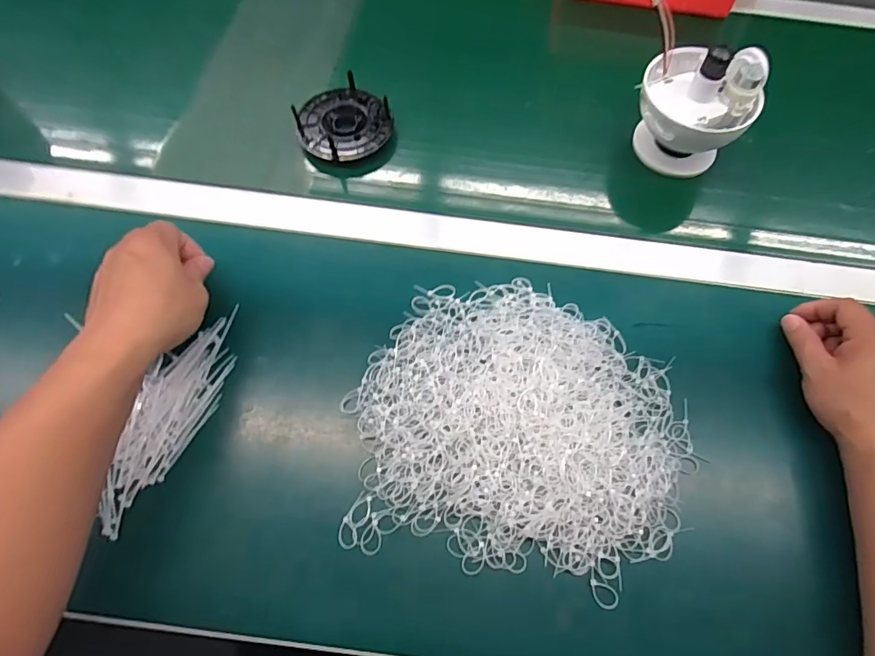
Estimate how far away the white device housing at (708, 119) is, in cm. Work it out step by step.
Edges: (639, 106), (764, 106)
Physical span ≈ 13.0 cm
Span in the image = 764 − 639 = 125 px
Focal length ≈ 480 px
Depth = focal length × physical span ÷ span in the image = 480 × 13.0 ÷ 125 = 49.9 cm
